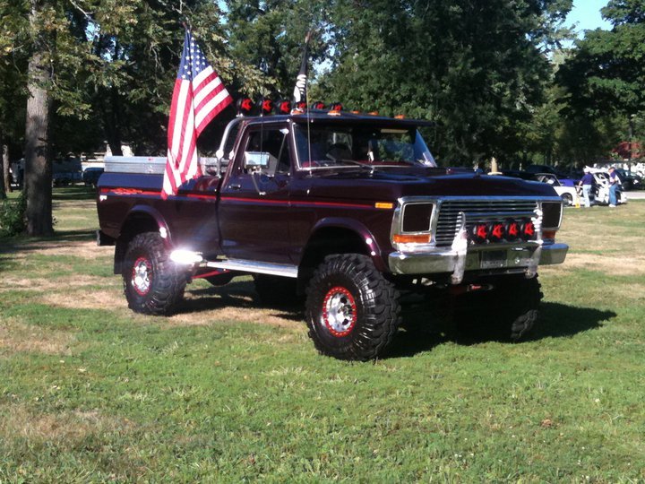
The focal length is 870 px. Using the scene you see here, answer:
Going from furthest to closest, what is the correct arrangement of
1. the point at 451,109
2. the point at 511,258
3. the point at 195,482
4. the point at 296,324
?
the point at 451,109
the point at 296,324
the point at 511,258
the point at 195,482

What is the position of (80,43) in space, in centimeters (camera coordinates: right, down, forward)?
(-538, -440, 1939)

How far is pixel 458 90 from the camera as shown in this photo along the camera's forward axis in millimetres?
35875

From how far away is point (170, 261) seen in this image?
30.7ft

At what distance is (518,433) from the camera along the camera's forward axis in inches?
212

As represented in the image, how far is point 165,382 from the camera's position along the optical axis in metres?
6.53

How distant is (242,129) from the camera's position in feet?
29.0

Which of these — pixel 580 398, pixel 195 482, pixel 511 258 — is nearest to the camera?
pixel 195 482

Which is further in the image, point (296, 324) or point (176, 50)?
point (176, 50)

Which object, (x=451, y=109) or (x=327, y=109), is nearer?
(x=327, y=109)

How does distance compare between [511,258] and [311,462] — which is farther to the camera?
[511,258]

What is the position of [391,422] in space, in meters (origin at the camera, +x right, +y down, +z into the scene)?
(0.44, 1.15, 5.55)

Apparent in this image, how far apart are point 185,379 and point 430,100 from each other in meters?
30.9

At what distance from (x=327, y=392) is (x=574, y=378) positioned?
6.49 feet

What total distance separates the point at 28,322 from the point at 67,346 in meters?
1.36

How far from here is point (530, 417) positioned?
5719 mm

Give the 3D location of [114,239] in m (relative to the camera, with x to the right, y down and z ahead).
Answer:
(-2.51, -0.03, 10.53)

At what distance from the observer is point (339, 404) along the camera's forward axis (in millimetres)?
5969

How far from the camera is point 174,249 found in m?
9.40

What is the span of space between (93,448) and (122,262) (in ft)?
17.5

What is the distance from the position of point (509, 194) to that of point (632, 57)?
46399mm

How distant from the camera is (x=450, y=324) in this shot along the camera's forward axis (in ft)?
30.1

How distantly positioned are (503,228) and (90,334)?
4.00 meters
